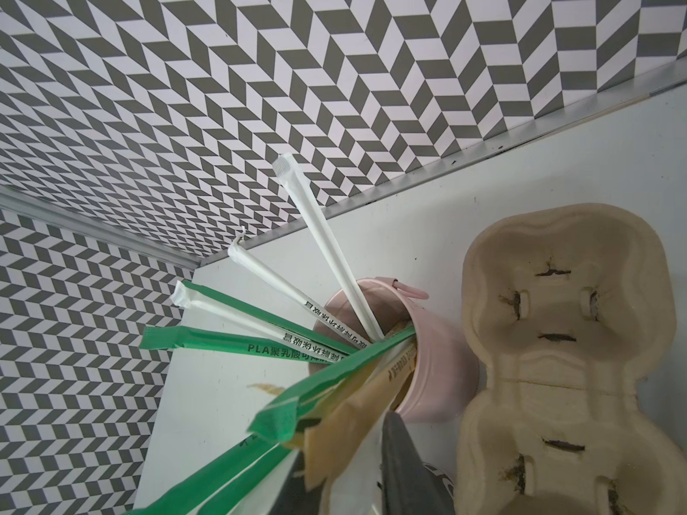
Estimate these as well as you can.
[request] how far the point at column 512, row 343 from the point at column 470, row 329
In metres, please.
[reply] about 0.027 m
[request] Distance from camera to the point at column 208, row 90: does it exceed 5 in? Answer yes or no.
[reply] yes
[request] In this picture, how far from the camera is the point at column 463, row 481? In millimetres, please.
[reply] about 167 mm
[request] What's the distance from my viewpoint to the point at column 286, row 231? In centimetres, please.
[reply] about 51.2 cm
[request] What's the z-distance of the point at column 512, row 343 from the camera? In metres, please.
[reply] about 0.188 m
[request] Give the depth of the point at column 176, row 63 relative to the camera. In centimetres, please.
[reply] about 27.4 cm
